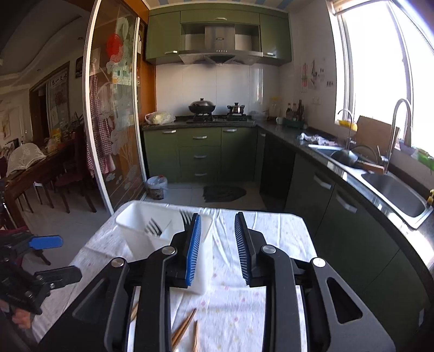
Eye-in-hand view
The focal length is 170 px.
Query: in the picture how much farther away point (227, 306) is than point (103, 275)
Result: About 17.7 centimeters.
Query: in the picture how much farther away point (292, 219) is than point (227, 264)
Result: About 12.5 centimeters.
Query: Tell me the distance between the camera and point (220, 117).
Result: It's about 193.2 centimeters away.
Query: What depth does the camera see point (250, 173) at?
Result: 198.2 centimeters from the camera.
Query: I want to know how far point (256, 84) is from the camera.
Result: 198.6 centimeters from the camera.
